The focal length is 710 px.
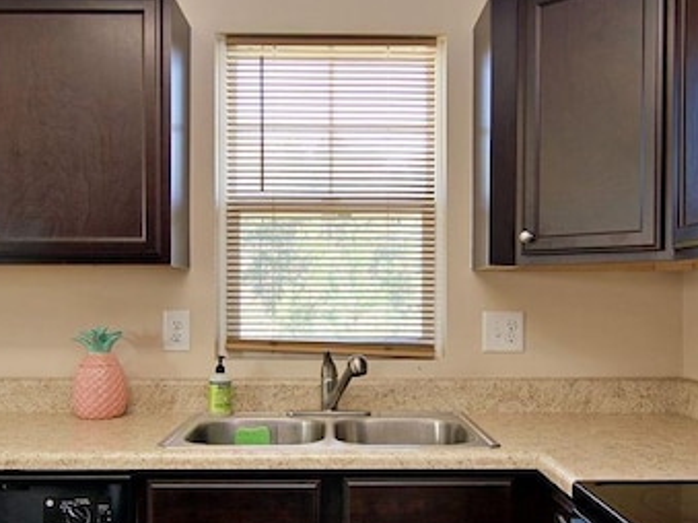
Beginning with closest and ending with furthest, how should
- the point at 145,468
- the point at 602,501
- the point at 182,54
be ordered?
the point at 602,501
the point at 145,468
the point at 182,54

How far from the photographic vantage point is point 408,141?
7.46 feet

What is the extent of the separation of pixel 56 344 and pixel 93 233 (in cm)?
51

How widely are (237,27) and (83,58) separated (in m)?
0.53

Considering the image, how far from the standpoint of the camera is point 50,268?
223 centimetres

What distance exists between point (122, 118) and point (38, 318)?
73 centimetres

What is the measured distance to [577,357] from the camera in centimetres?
222

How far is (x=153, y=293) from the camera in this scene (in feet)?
7.30

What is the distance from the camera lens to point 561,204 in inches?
72.0

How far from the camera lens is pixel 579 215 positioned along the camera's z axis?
1789mm

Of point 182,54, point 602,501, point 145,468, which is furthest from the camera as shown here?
point 182,54

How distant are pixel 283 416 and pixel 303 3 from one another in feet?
4.22

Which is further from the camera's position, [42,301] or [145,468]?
[42,301]

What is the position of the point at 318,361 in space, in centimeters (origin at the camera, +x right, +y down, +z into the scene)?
(-10, 32, 223)

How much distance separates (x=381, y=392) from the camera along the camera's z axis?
2177mm

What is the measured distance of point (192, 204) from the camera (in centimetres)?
224

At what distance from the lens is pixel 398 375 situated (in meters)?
2.20

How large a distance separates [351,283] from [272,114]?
590mm

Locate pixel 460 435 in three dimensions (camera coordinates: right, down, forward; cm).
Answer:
(32, 50, 200)

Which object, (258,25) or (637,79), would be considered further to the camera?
(258,25)

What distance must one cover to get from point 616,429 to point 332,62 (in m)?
1.40

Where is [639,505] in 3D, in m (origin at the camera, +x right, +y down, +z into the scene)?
(0.51, 0.43, 1.20)

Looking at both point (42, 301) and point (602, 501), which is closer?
point (602, 501)
